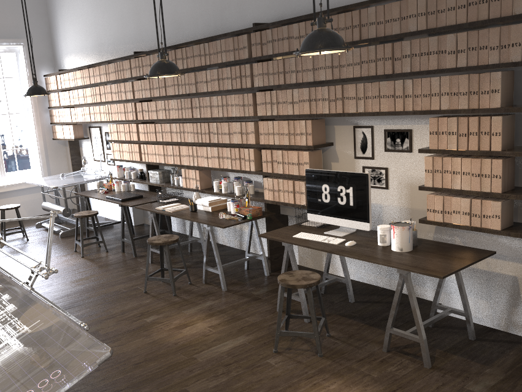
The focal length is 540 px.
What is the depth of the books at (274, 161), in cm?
529.1
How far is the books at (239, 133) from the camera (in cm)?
562.5
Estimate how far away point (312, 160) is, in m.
4.872
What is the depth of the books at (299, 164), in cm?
500.7
